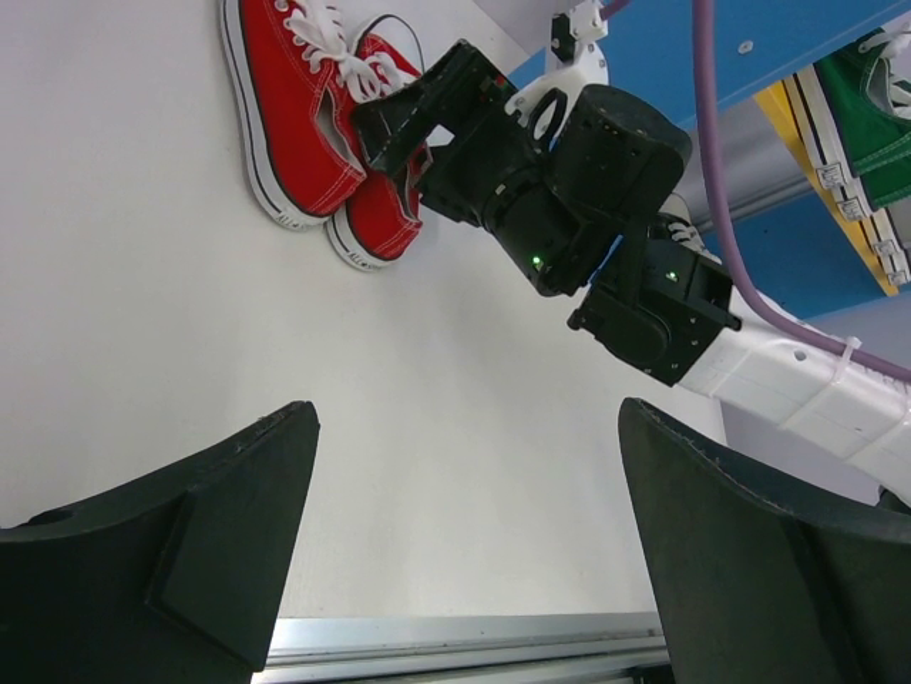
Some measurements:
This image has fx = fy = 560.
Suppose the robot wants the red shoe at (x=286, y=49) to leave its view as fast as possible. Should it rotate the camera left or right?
right
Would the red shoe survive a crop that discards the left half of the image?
no
